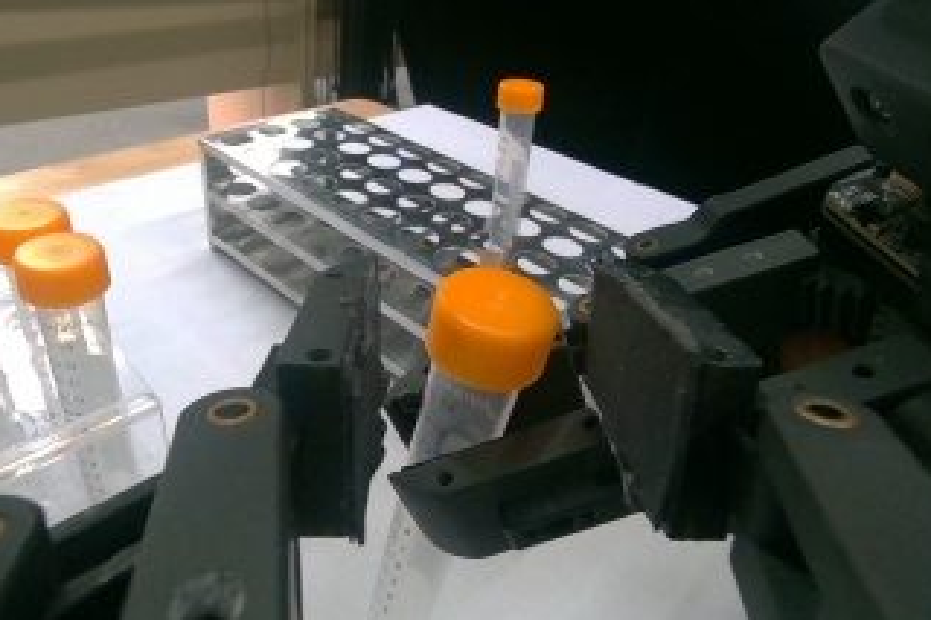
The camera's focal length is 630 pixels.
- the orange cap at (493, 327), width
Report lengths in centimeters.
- About 1.9 centimeters across.
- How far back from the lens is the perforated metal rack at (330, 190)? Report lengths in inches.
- 12.3 inches, roughly.
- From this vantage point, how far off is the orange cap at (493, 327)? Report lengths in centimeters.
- It's roughly 9.7 centimeters from the lens.
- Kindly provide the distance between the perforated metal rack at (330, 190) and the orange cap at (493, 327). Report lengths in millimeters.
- Approximately 229 millimeters.
